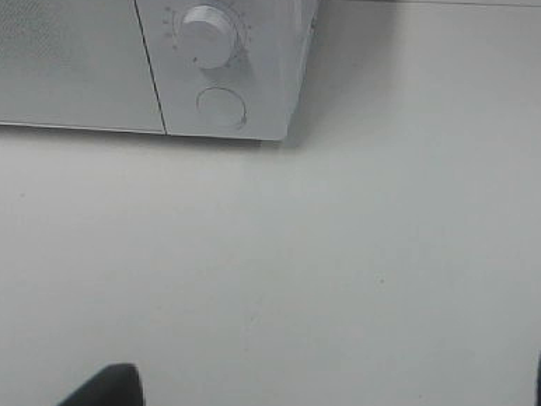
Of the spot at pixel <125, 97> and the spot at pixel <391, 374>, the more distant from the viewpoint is the spot at pixel <125, 97>.
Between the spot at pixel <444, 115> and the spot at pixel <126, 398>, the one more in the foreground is the spot at pixel <126, 398>.
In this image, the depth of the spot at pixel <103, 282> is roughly 45.3 centimetres.
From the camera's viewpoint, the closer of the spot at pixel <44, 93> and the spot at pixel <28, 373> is the spot at pixel <28, 373>.
